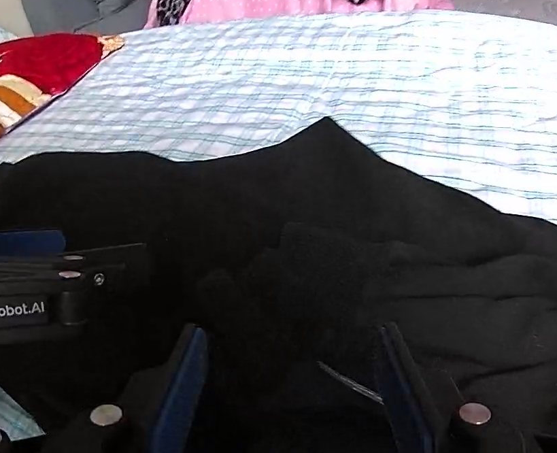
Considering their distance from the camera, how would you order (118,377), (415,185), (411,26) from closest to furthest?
(118,377) < (415,185) < (411,26)

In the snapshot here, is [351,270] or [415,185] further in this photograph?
[415,185]

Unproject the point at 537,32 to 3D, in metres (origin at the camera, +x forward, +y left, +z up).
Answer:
(0.465, -0.367, 0.278)

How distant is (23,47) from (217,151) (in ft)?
1.843

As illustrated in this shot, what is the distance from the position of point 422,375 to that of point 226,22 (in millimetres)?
704

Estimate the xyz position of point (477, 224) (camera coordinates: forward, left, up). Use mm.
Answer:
(237, -122, 1)

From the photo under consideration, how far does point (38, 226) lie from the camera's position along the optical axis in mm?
292

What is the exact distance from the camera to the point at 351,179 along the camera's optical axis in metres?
0.274

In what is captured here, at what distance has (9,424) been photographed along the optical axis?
0.185 meters

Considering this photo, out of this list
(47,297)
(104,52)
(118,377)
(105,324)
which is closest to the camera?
(47,297)

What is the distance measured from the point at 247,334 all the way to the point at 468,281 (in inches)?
4.35

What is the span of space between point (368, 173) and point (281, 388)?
0.157m

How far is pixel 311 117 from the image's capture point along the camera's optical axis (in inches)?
16.61

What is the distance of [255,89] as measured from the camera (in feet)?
1.629

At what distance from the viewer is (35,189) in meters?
0.307

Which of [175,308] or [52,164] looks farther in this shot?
[52,164]

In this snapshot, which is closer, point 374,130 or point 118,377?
point 118,377

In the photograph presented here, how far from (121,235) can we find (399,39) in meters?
0.436

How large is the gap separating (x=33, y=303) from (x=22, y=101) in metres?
0.590

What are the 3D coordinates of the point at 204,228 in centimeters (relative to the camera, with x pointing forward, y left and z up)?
(28.3, 5.1, -0.1)

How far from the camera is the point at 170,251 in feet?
0.888

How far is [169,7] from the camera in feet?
3.723

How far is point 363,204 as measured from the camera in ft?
0.865
